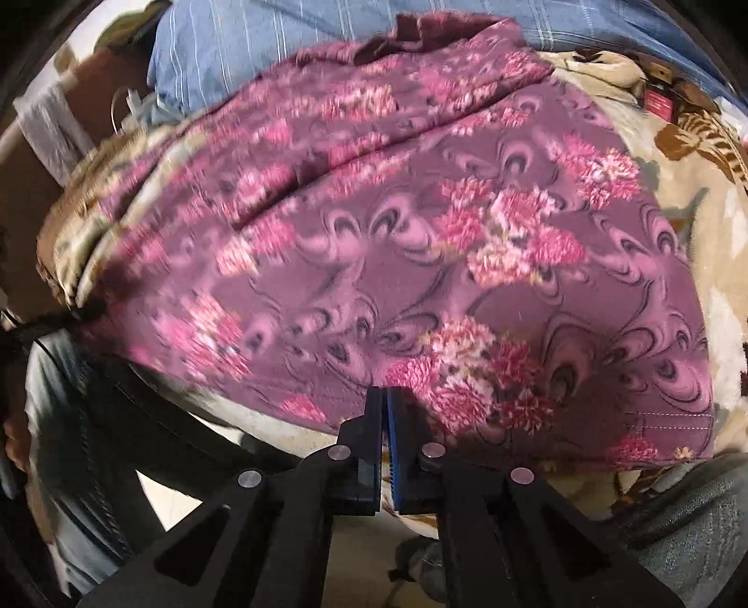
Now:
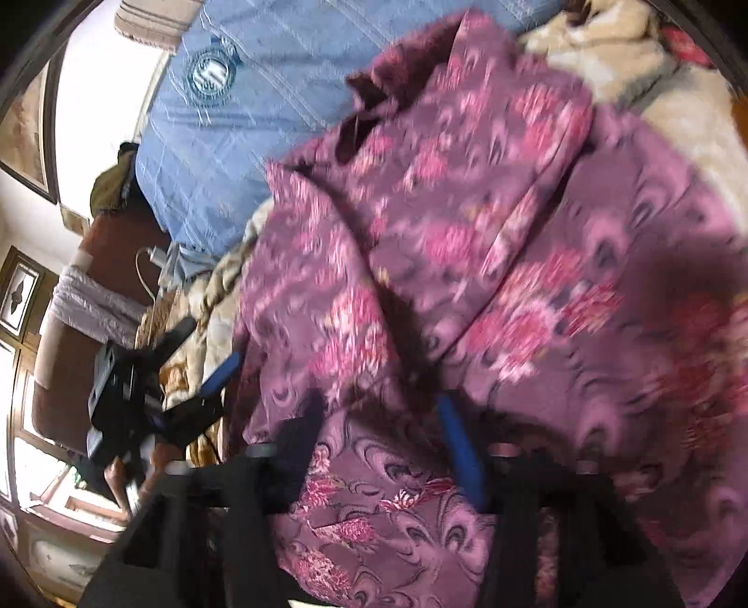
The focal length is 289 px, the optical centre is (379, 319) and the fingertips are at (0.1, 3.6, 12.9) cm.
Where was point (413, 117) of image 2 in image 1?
[428, 56]
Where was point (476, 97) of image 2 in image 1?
[481, 56]
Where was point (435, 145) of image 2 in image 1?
[438, 69]
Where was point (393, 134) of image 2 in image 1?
[406, 62]
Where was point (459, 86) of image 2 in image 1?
[473, 49]
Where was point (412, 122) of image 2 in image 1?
[425, 58]
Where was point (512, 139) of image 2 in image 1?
[491, 71]
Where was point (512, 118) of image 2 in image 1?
[499, 61]
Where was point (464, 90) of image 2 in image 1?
[475, 51]
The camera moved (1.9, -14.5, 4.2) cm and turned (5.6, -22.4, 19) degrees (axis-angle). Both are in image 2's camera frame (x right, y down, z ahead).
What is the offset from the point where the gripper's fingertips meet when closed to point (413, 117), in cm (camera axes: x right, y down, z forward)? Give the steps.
Same point in image 1: (428, 56)
Lens distortion: too large to triangulate
Depth by eye ≈ 21.8 cm
Right of the camera ≈ 3.2 cm
Down from the camera ≈ -18.7 cm
Offset = (right, down, depth) - fingertips = (3.2, -18.7, 21.8) - (0.1, 3.6, 12.9) = (3.1, -22.3, 8.9) cm
Would the fingertips close on that exact spot? no
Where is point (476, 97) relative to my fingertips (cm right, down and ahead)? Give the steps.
Same point in image 1: (481, 56)
Lens distortion: too large to triangulate
Depth by eye ≈ 14.7 cm
Right of the camera ≈ 6.7 cm
Down from the camera ≈ -15.4 cm
Offset = (right, down, depth) - fingertips = (6.7, -15.4, 14.7) - (0.1, 3.6, 12.9) = (6.6, -19.0, 1.8) cm
Would the fingertips close on that exact spot? no
